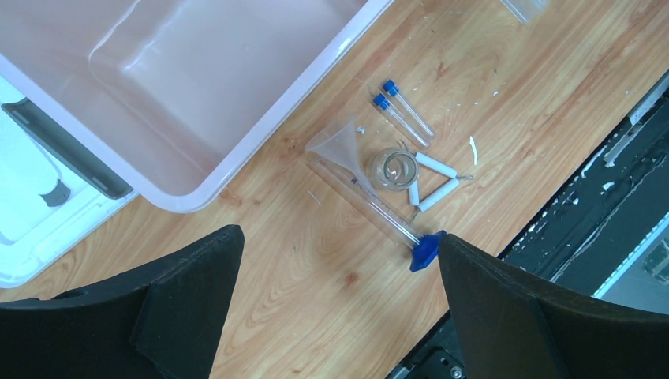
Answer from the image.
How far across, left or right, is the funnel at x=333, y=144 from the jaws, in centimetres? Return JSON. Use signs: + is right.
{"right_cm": -1.0}

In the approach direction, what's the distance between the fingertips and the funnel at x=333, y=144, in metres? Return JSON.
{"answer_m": 0.183}

